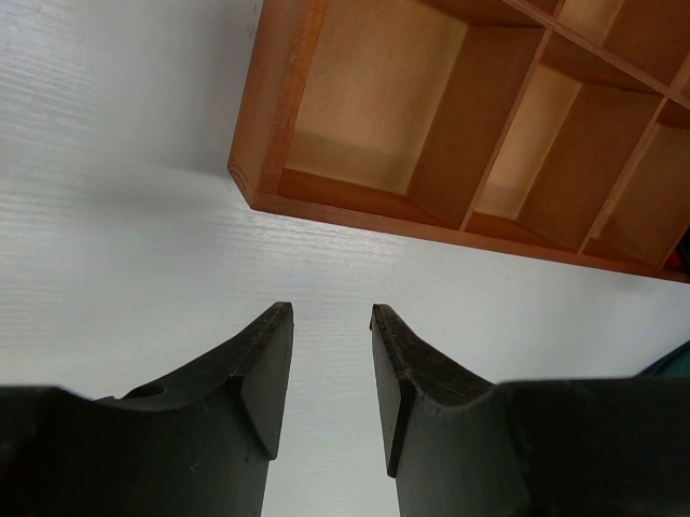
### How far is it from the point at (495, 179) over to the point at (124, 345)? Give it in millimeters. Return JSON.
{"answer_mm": 207}

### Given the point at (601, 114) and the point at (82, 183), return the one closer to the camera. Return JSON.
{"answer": "point at (82, 183)"}

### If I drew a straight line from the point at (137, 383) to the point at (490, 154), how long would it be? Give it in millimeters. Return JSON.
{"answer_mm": 193}

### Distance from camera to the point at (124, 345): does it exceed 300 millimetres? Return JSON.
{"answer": false}

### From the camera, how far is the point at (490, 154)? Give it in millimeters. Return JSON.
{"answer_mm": 167}

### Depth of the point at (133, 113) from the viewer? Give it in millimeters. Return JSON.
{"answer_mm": 152}

